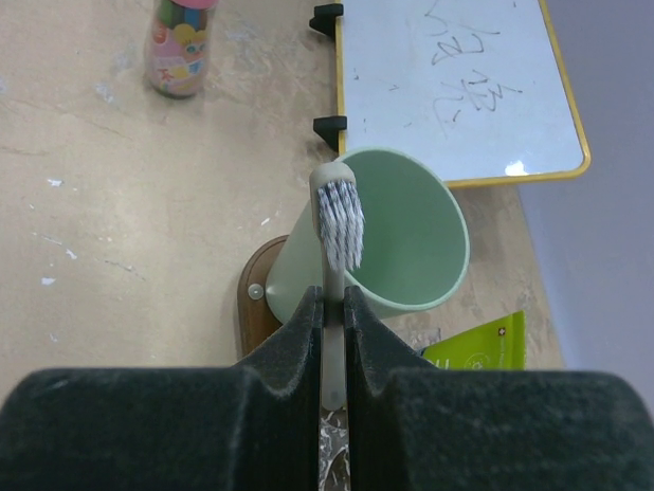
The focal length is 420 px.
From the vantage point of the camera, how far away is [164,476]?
30mm

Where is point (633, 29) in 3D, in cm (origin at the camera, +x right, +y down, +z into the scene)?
(31.6, -22.3, 41.9)

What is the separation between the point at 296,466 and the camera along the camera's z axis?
5.7 centimetres

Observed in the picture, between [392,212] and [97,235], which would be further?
[97,235]

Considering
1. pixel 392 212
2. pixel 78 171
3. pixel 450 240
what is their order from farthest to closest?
pixel 78 171 → pixel 392 212 → pixel 450 240

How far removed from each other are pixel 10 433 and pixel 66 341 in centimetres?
27.0

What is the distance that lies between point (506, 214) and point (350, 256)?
434mm

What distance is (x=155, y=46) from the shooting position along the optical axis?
312mm

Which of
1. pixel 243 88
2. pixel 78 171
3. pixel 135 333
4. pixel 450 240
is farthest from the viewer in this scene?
pixel 243 88

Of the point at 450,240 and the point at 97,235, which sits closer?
the point at 450,240

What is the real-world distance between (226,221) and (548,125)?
288mm

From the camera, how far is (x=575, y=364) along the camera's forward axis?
1.446ft

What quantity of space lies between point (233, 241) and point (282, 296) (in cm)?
8.8

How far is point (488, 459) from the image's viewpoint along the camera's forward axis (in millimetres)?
30

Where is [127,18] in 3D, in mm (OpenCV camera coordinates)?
(-175, -199, 366)

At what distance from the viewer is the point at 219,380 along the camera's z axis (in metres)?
0.03

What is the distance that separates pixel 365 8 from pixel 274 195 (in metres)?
0.24

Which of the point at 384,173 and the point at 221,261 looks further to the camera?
the point at 221,261

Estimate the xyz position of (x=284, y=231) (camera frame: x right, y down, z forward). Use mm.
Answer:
(-36, -12, 353)

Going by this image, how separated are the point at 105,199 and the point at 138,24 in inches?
6.89

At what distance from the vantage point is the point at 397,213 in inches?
9.87

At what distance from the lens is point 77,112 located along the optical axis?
1.040 ft

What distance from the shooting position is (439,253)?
230 millimetres
